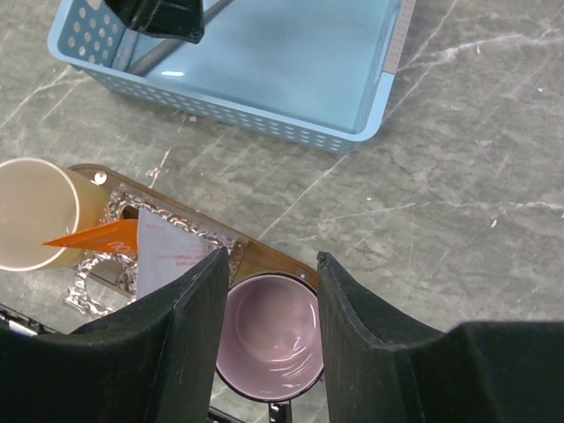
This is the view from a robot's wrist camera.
how far apart the dark brown wooden oval tray at (x=263, y=250) and the tabletop at (x=478, y=176)
No need to be exact. 234 mm
Compute the depth of the spot at (x=222, y=171) in camera coordinates. No need to be exact. 398 mm
how far away is the bright orange toothpaste tube at (x=94, y=236) from the camera in this shot
No need to be exact. 221 mm
The spot at (x=83, y=246) vs the dark brown wooden oval tray at (x=263, y=250): is the first one farther from the camera? Yes or no? no
I need to know: is the spot at (x=345, y=332) nearer the camera than the tabletop at (x=478, y=176) is? Yes or no? yes
Compute the depth of the spot at (x=556, y=219) in camera coordinates. No need to be exact. 384 mm
how about the spot at (x=503, y=277), is it farther than 200 mm from the camera
Yes or no? yes
Need depth of the spot at (x=108, y=79) from the camera. No need to be exact. 352 mm
